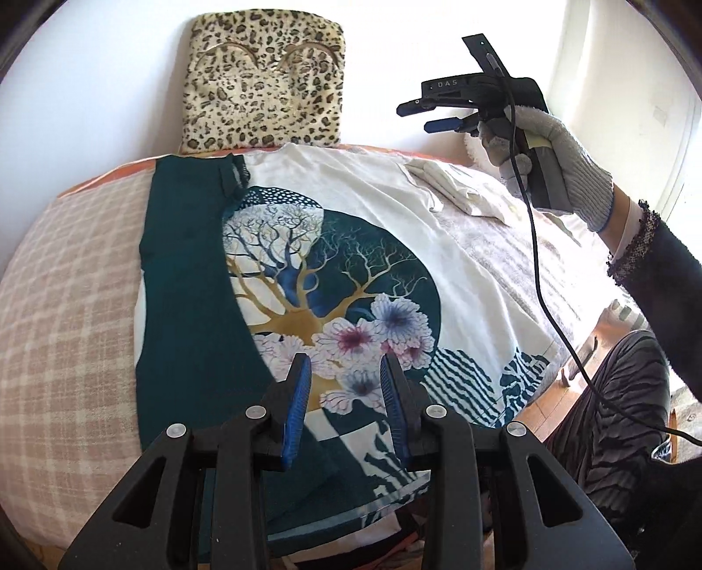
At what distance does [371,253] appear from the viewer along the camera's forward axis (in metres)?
0.28

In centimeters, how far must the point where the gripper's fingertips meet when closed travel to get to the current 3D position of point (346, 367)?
5.8

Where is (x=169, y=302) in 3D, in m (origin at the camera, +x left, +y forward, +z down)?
(0.141, 0.183, 0.010)

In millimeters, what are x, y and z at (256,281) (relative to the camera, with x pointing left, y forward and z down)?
(78, 226, -8)

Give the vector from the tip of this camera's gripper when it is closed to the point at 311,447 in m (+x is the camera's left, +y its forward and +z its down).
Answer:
(0.020, 0.009, 0.057)

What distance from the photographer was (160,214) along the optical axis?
26.6cm

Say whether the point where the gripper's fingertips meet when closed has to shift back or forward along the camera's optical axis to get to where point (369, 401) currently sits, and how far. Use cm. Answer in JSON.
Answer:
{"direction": "forward", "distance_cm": 3.9}

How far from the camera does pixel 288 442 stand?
0.218 feet

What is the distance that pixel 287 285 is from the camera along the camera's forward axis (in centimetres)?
22.9

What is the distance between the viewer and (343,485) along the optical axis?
127 millimetres

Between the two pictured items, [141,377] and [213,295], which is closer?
[141,377]

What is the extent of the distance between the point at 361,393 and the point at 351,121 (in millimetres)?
711

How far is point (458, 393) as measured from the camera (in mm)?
183

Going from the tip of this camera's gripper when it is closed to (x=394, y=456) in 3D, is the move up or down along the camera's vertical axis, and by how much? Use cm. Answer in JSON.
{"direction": "down", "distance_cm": 6.9}

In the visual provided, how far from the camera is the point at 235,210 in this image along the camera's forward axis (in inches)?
11.58

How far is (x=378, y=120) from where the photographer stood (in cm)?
66.9

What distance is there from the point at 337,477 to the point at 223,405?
8.1 centimetres

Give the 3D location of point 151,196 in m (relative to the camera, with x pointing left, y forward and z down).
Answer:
(0.274, 0.291, -0.132)

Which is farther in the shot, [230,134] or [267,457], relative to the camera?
[230,134]

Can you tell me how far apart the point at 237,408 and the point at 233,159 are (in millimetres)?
423

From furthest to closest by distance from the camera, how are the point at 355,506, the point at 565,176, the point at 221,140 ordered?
the point at 221,140
the point at 565,176
the point at 355,506

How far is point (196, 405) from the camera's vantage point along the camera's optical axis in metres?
0.14

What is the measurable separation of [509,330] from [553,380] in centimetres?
8.3

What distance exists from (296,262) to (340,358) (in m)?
0.11

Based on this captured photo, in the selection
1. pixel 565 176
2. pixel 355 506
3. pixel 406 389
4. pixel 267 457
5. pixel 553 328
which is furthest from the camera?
pixel 553 328

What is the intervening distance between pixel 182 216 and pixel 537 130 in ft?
1.26

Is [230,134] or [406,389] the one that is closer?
[406,389]
